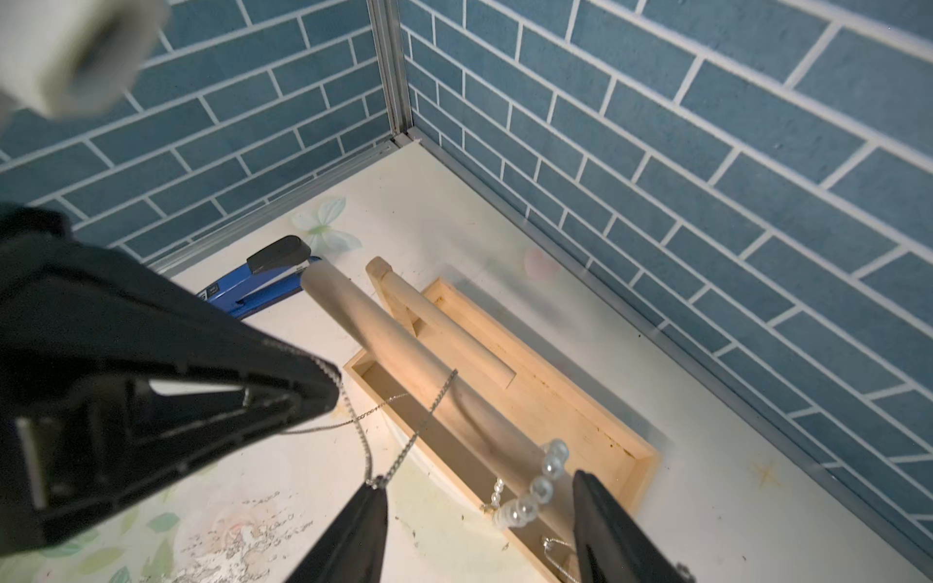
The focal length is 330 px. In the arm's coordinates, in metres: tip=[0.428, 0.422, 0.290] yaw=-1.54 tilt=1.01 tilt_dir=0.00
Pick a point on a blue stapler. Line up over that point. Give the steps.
Blue stapler: pixel (264, 280)
Spot straight below the gripper: (457, 509)
Error right in the image ≈ -0.242 m
Error up in the image ≈ 0.220 m
Image right, in the arm's axes = (cos(yaw), sin(yaw)) = (cos(-1.54), sin(-1.54)) = (0.031, -1.000)
Image up, in the arm's axes = (-sin(yaw), cos(yaw)) = (1.000, 0.031)
Move = error right × image right + error up × image up = -0.242 × (0.031, -1.000) + 0.220 × (1.000, 0.031) = (0.212, 0.249) m
Target = tip + move = (0.428, 0.422) + (0.212, 0.249) = (0.640, 0.671) m
Distance to move = √(0.212² + 0.249²) = 0.327 m
Already lined up (within 0.02 m)? 0.327 ≥ 0.02, so no
